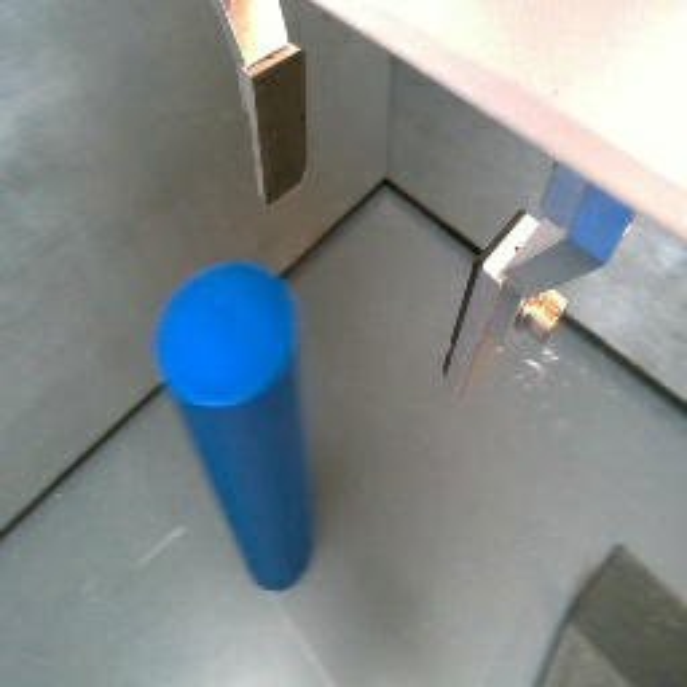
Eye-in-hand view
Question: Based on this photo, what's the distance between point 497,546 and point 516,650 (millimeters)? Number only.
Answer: 41

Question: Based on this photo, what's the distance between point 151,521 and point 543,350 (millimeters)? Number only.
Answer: 278

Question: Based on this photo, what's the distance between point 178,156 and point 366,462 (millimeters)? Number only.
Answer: 197

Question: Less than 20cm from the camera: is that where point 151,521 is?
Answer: No

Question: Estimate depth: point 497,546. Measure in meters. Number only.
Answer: 0.242

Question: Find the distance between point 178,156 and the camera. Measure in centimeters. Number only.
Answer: 28.2

